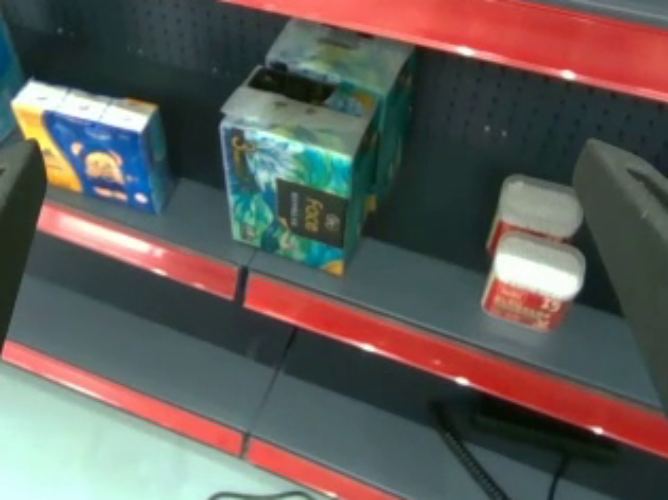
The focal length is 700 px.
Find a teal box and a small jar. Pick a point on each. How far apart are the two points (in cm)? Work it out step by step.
Teal box: pixel (297, 147), depth: about 61.8 cm
Small jar: pixel (533, 284), depth: about 65.8 cm
Offset in the image plane: about 25.6 cm
Depth offset = 65.8 - 61.8 = 4.0 cm
Total distance = sqrt(offset in the image plane^2 + depth offset^2) = sqrt(25.6^2 + 4.0^2) = 25.9 cm
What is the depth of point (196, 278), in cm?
75.6
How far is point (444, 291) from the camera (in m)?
0.725
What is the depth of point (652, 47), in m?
0.396
